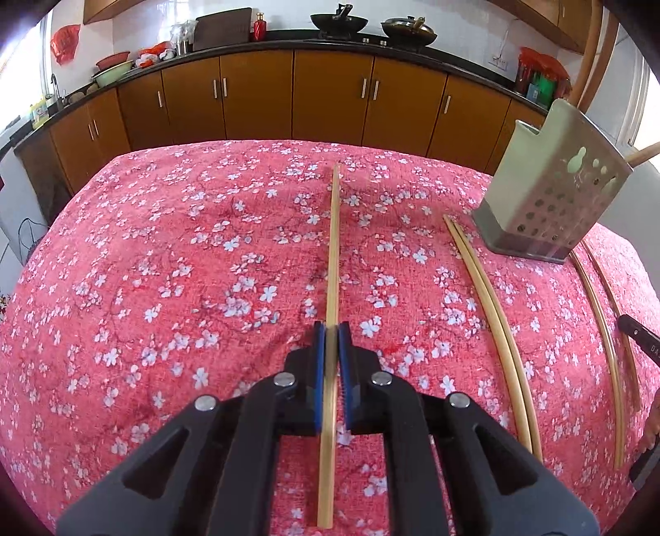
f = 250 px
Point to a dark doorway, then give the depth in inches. I can't spot any dark doorway.
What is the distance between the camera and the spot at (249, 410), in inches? Roughly 2.4 inches.
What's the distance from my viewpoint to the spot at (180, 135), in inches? About 46.3 inches from the camera.
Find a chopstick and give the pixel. (333, 247)
